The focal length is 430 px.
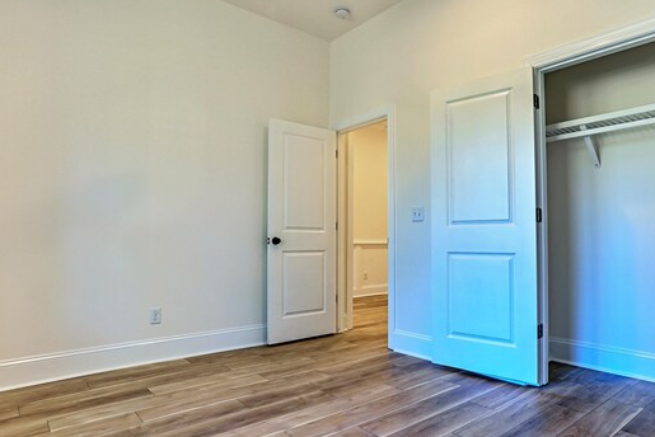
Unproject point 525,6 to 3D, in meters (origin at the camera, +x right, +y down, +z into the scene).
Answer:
(1.29, -1.38, 2.69)

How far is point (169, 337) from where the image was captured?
3.33 meters

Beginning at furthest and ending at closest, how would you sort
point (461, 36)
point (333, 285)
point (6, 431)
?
point (333, 285) → point (461, 36) → point (6, 431)

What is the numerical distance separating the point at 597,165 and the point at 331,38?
108 inches

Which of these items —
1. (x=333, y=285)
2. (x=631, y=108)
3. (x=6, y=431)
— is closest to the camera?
(x=6, y=431)

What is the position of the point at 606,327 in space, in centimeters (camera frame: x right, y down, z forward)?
(189, 74, 275)

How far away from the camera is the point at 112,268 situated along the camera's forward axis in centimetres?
312

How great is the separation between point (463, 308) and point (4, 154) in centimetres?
308

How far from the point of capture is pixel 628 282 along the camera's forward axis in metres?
2.65

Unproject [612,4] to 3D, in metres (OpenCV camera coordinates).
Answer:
(1.60, -1.21, 2.29)

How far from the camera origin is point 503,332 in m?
2.60

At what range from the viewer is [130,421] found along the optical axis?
2.17 m

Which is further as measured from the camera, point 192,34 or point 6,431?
point 192,34

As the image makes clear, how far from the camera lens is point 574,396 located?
2.29 meters

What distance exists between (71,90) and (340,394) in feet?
8.73

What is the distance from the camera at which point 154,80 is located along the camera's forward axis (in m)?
3.35

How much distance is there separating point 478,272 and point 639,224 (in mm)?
1072

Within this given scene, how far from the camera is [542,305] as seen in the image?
8.22 ft

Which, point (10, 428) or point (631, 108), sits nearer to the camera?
point (10, 428)

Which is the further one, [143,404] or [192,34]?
[192,34]

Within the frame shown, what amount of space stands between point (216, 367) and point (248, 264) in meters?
0.95

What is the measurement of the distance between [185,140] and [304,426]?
2380 mm

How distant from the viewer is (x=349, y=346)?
143 inches
